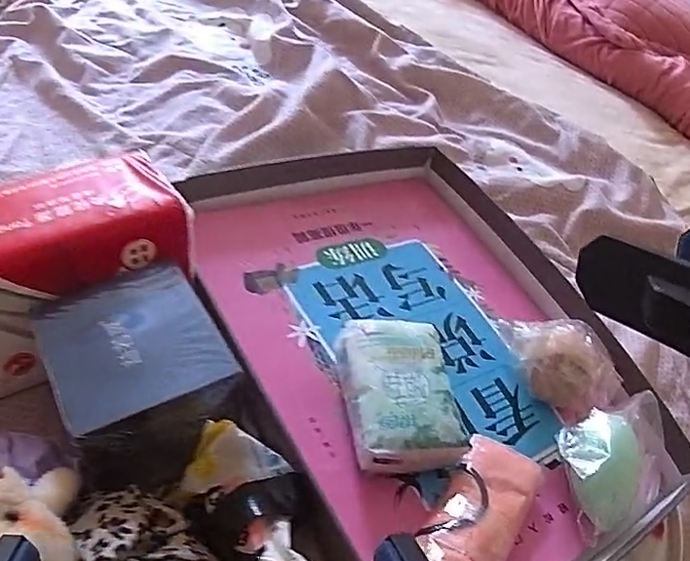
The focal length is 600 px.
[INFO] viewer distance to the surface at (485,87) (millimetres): 595
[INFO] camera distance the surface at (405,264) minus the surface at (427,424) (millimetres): 123
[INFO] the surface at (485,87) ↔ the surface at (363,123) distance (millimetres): 182
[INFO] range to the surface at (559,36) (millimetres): 838
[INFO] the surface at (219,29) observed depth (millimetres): 625
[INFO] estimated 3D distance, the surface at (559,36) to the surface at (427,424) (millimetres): 784
